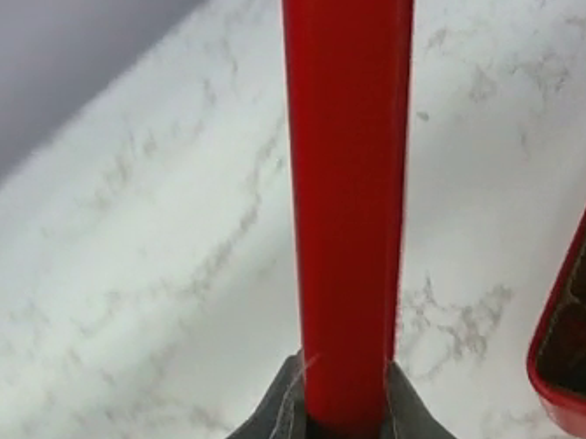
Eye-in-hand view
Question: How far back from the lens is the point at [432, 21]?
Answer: 52.0cm

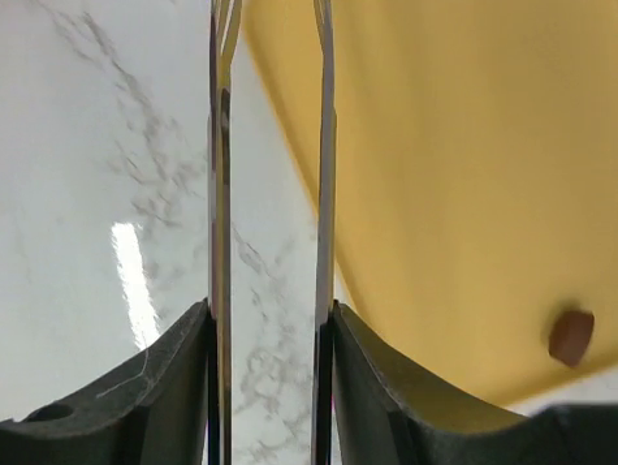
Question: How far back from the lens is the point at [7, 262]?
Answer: 32.3cm

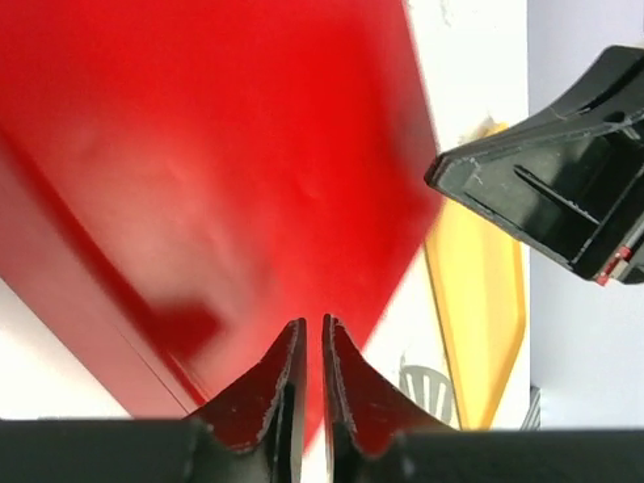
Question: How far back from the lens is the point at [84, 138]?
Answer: 11.3cm

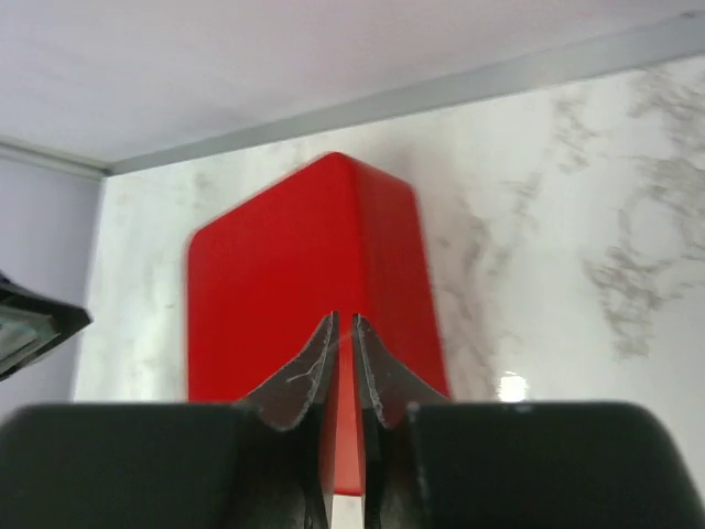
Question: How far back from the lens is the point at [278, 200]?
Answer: 27.1cm

